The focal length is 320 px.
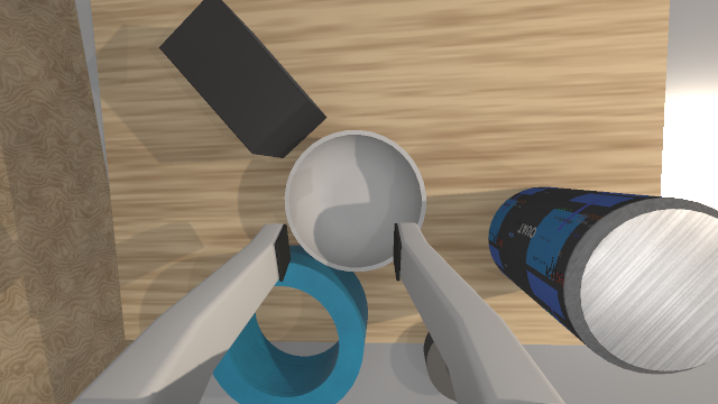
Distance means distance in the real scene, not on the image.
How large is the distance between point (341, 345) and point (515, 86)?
213mm

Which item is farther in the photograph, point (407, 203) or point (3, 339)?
point (3, 339)

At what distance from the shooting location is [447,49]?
0.754 ft

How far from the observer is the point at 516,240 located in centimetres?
18.6

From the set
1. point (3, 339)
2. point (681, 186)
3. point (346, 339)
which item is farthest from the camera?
point (3, 339)

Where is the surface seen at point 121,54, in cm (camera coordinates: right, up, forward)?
(-18.5, 11.5, 25.1)

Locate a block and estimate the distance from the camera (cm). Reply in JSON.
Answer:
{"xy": [241, 80], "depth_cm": 18.4}

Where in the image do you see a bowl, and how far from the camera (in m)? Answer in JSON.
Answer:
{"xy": [352, 199], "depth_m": 0.241}

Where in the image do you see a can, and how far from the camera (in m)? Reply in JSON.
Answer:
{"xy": [617, 272], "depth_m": 0.128}

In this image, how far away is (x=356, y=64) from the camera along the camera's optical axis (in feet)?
0.78

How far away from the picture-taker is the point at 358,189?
0.788ft

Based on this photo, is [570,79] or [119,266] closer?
[570,79]

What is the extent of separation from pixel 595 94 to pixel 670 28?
6.3 cm

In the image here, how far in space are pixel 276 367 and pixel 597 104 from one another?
0.30 meters

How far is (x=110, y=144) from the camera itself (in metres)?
0.26

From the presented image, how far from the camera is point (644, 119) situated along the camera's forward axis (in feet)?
0.73

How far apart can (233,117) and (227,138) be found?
7.0 centimetres

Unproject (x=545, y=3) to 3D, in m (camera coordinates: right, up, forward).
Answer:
(0.129, 0.137, 0.222)

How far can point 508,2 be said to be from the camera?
0.22 m

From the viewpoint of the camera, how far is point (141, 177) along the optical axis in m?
0.26
